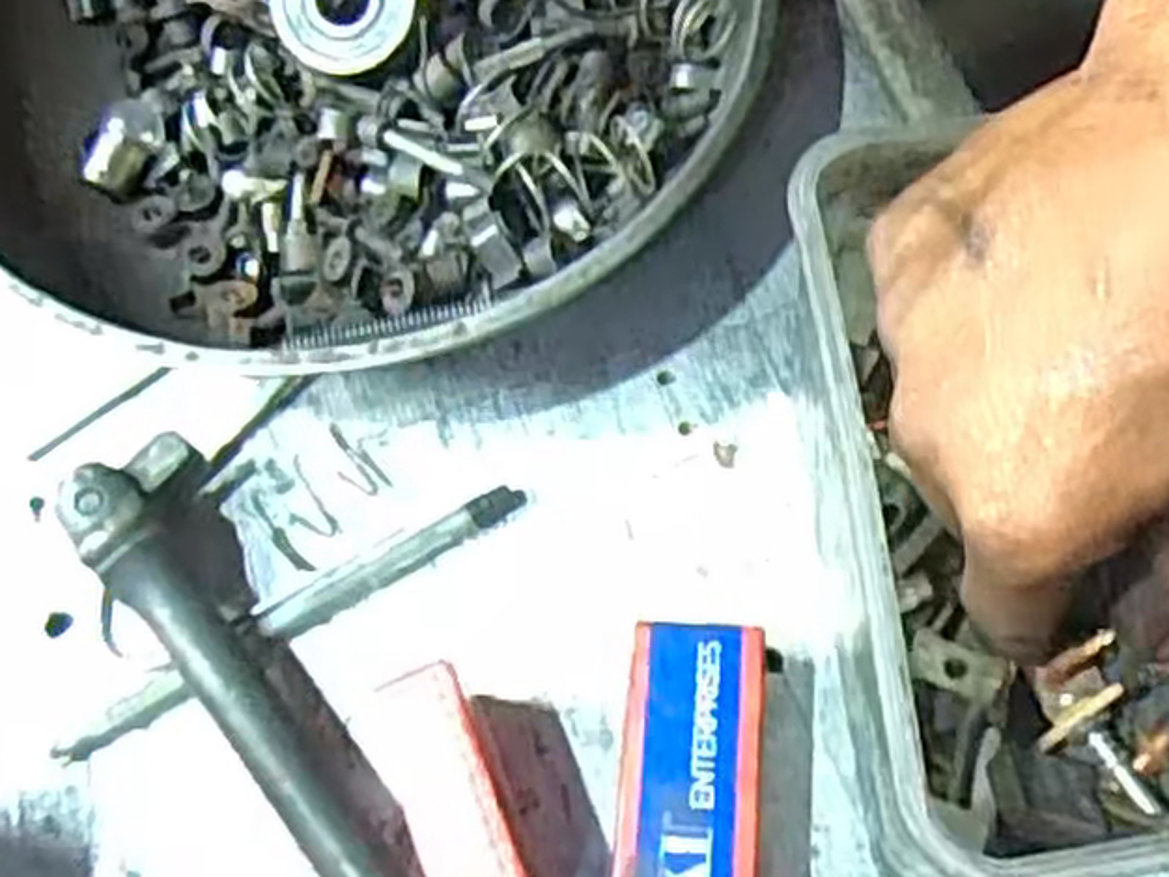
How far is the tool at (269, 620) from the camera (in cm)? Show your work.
Opposite edges: (52, 757), (515, 490)
Actual span across the line of sight ≈ 14.2 cm
Span in the image = √((515 − 52)² + (757 − 490)²) = 534 px
Focal length ≈ 1300 px
Distance from the camera = focal length × actual span ÷ span in the image = 1300 × 14.2 ÷ 534 = 34.6 cm
